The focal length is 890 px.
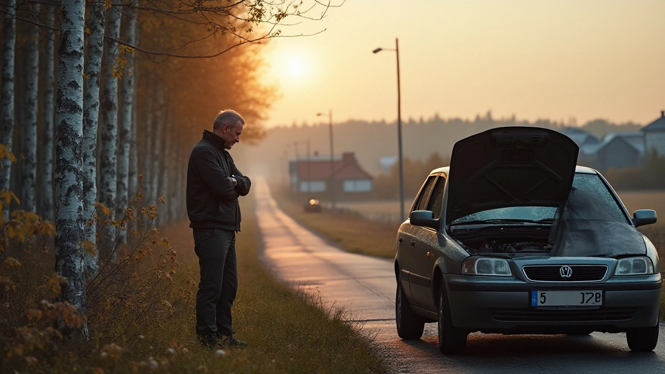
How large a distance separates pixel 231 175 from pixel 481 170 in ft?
8.73

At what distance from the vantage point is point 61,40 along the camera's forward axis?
714 cm

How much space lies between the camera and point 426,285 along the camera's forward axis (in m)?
8.79

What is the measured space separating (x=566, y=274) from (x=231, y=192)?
2934 mm

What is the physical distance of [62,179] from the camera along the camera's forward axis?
693cm

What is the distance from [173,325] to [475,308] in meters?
2.75

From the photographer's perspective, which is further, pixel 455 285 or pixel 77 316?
pixel 455 285

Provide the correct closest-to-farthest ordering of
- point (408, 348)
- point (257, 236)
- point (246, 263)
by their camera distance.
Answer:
point (408, 348)
point (246, 263)
point (257, 236)

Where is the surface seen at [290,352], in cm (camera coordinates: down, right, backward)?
(139, -35, -752)

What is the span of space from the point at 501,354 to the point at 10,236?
15.5 ft

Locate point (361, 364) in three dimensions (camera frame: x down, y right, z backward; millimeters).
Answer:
(1453, 240, -7309)

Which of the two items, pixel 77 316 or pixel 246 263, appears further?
pixel 246 263

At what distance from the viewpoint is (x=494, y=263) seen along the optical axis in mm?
7730

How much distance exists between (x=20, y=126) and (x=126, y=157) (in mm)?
9251

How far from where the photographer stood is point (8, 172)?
17.7 metres

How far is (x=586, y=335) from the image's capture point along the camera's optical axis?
9750mm

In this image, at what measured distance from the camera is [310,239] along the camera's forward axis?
41.5 m

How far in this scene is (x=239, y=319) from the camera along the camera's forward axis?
31.3 ft

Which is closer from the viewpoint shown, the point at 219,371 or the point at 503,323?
the point at 219,371

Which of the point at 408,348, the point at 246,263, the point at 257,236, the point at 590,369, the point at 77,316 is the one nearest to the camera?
the point at 77,316

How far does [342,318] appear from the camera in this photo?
36.3 ft

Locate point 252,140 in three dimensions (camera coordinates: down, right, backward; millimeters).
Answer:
(-1981, -3420, -38031)

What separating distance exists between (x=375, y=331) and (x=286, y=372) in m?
3.89
